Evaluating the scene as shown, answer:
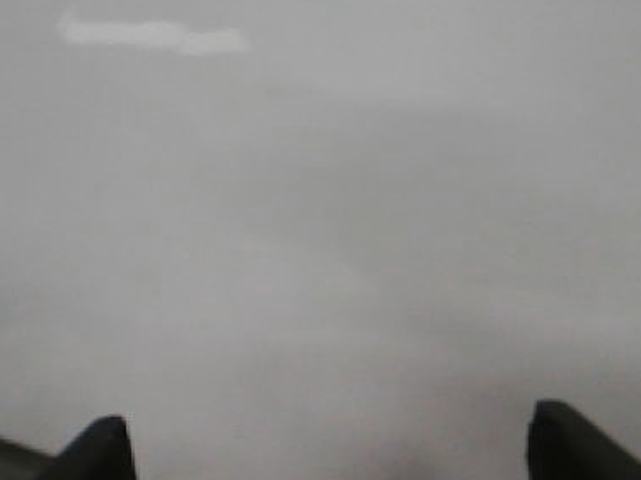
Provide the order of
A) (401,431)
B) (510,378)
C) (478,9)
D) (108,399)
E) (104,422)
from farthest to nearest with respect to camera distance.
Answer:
(108,399), (401,431), (510,378), (478,9), (104,422)

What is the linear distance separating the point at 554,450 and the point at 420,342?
0.104 meters

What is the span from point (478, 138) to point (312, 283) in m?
0.060

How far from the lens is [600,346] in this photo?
18.5 centimetres

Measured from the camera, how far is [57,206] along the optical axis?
0.253 m

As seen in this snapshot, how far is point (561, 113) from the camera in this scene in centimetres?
17.3

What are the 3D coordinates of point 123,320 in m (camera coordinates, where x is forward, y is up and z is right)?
(0.255, -0.025, -0.060)

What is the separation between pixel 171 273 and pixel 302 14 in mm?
86

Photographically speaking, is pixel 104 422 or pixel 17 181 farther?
pixel 17 181

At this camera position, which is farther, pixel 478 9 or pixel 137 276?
pixel 137 276

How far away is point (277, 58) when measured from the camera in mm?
201

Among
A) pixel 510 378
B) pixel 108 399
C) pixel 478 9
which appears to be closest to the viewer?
pixel 478 9

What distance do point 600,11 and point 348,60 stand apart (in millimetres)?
56

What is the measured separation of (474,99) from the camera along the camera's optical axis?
18.1cm

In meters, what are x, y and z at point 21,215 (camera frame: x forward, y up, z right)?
(0.262, 0.008, -0.093)

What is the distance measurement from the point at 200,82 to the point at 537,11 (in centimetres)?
8.7

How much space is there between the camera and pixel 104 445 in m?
0.102

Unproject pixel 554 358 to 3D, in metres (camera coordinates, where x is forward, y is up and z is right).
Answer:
(0.191, -0.027, 0.054)

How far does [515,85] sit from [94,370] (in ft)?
0.539

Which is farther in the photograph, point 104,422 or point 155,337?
point 155,337

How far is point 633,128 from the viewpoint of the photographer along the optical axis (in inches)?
6.59

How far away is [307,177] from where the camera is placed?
0.680 feet

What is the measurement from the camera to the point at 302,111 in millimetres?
202
